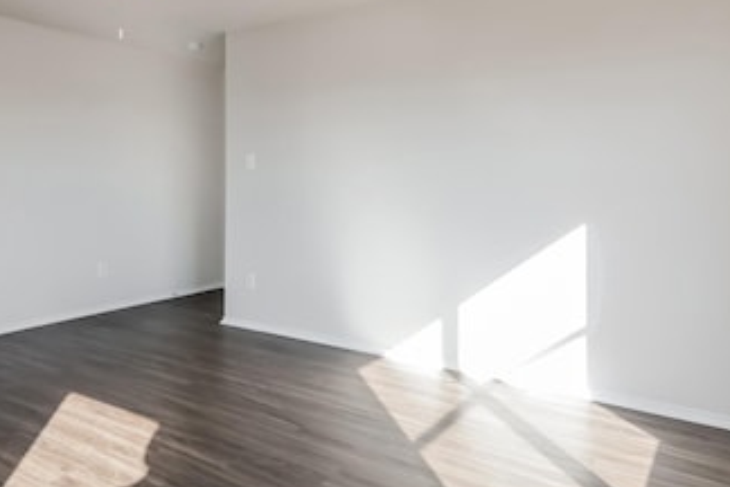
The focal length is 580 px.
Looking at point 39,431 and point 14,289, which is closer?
point 39,431

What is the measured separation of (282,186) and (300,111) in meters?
0.60

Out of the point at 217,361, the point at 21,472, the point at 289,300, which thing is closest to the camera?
the point at 21,472

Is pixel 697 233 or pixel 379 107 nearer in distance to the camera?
pixel 697 233

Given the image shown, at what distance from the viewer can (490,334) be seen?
12.1ft

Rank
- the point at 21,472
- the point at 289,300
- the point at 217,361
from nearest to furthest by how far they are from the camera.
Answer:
the point at 21,472, the point at 217,361, the point at 289,300

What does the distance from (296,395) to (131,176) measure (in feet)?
9.86

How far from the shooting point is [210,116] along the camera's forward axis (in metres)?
5.97

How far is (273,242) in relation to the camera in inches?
181

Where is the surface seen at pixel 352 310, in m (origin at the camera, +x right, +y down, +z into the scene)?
(-0.12, 0.47, 4.27)

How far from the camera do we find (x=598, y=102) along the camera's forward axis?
3238mm

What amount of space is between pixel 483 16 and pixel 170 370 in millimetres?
2964

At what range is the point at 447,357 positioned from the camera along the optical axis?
3.90m

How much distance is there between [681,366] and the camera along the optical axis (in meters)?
3.15

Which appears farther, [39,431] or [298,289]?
[298,289]

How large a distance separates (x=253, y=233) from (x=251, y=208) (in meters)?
0.21

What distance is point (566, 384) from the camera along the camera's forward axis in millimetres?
3470

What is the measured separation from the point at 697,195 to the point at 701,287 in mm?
459

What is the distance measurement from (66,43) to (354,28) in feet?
8.11

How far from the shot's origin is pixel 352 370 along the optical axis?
3.83m

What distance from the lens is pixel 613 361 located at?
3.31 m

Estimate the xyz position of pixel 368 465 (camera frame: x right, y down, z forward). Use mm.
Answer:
(-4, 939, 2570)

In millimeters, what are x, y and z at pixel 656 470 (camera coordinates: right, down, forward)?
(1197, 930, 2624)
